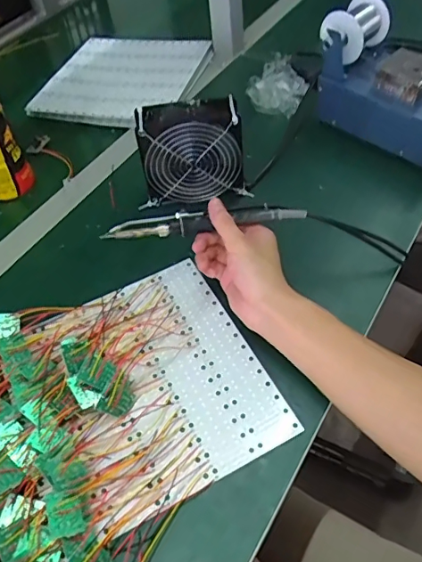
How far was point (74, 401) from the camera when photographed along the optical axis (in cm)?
46.4

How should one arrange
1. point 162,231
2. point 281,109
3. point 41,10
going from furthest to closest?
point 41,10, point 281,109, point 162,231

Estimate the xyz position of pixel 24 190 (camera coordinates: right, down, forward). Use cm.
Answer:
(-25.3, -12.3, 69.5)

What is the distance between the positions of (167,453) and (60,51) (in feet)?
3.082

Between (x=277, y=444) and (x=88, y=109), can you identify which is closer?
(x=277, y=444)

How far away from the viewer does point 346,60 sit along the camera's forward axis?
65.3 centimetres

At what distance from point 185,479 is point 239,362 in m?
0.124

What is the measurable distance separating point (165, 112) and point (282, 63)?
0.311m

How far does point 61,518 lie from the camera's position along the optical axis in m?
0.396

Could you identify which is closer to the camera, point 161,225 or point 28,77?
point 161,225

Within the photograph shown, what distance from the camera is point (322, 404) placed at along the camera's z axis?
0.471 metres

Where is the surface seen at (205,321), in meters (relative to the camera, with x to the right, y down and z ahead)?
(-0.006, 0.043, 0.533)

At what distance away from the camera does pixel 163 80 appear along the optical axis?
2.658 ft

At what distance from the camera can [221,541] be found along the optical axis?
0.403m

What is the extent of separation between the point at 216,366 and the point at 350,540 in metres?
0.258

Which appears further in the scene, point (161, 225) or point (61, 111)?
point (61, 111)

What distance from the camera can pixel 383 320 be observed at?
130.5 cm

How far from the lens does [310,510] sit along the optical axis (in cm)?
60.9

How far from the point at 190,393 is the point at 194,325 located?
0.079 meters

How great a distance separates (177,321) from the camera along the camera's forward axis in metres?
0.536

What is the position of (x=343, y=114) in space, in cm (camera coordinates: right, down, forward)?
(18.1, -22.8, 68.7)

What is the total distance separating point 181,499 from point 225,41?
71.8 centimetres

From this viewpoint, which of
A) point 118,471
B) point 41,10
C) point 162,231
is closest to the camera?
point 118,471
